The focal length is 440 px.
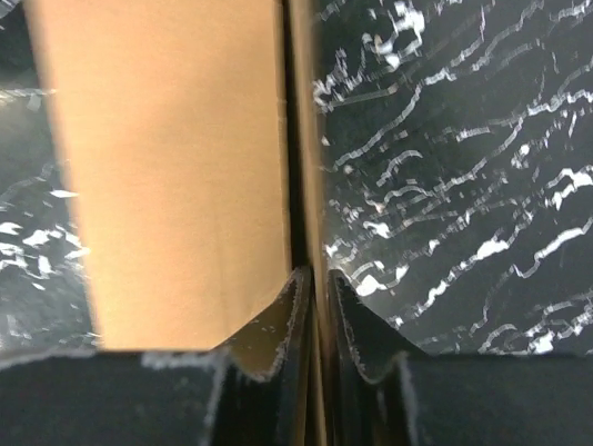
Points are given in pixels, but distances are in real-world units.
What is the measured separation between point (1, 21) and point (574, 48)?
39.1 cm

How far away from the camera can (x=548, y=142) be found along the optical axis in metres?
0.34

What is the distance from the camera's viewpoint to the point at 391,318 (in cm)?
9.5

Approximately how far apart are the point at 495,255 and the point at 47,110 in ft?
1.15

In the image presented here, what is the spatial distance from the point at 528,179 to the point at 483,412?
0.36m

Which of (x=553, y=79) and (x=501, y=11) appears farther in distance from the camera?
(x=553, y=79)

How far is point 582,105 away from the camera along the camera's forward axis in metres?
0.33

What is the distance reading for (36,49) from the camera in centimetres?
27.1

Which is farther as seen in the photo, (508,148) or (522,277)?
(522,277)

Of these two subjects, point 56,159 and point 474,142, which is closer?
point 56,159

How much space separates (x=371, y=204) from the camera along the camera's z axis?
1.083 feet

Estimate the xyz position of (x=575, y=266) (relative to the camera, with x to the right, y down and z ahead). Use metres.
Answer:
(0.251, 0.039, 0.374)

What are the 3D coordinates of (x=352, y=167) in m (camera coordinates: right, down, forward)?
(0.042, -0.041, 0.320)

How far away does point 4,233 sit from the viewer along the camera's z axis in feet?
0.99

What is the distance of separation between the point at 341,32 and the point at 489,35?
110 mm

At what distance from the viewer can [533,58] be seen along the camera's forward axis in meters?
0.31

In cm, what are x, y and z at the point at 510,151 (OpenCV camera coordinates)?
(16.9, -5.6, 33.3)

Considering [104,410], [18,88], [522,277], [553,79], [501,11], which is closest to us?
[104,410]

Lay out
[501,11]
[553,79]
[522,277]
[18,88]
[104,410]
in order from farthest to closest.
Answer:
[522,277], [553,79], [501,11], [18,88], [104,410]

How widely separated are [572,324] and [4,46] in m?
0.50

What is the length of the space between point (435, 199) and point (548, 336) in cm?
18.6

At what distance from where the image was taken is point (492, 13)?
300 mm

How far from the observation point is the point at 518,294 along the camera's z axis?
0.37 metres
